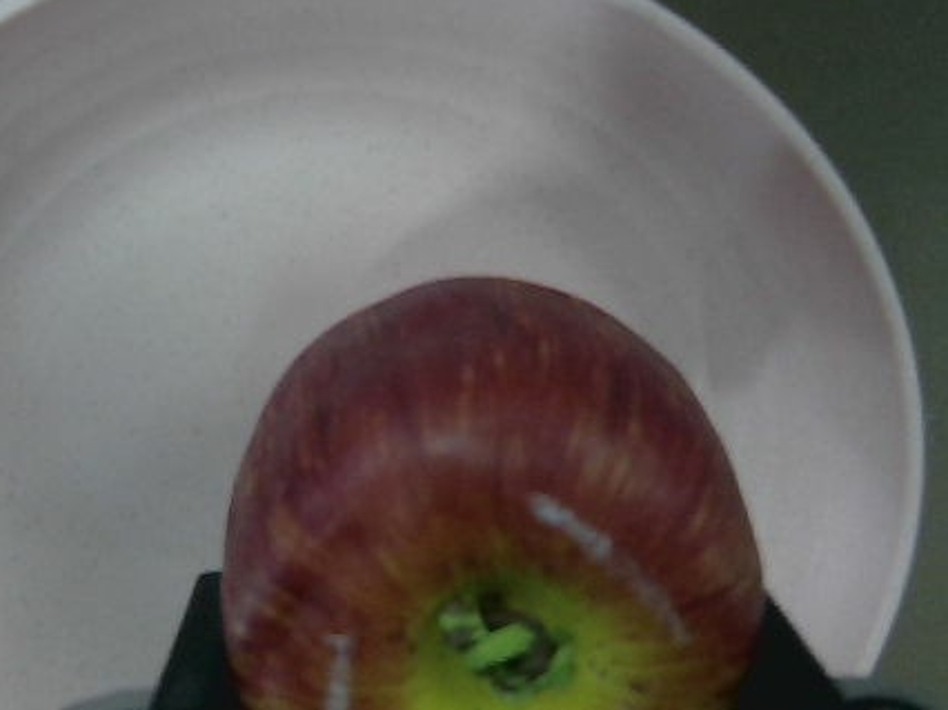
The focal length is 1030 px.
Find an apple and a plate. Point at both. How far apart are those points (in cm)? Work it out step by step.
Apple: pixel (495, 573), depth ≈ 12.0 cm
Plate: pixel (34, 294), depth ≈ 17.9 cm
Difference across the image ≈ 8.0 cm
Depth difference = 17.9 - 12.0 = 5.9 cm
Distance = √(difference across the image² + depth difference²) = √(8.0² + 5.9²) = 9.9 cm
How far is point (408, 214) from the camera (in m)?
0.179
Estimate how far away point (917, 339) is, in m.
0.194
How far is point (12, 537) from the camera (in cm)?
19.2
